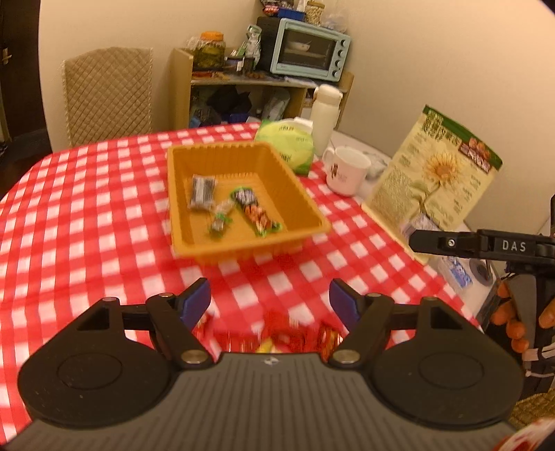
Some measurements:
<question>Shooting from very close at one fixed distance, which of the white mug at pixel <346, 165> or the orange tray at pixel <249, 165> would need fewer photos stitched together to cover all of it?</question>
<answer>the white mug</answer>
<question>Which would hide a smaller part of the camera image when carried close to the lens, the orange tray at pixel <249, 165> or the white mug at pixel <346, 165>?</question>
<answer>the white mug</answer>
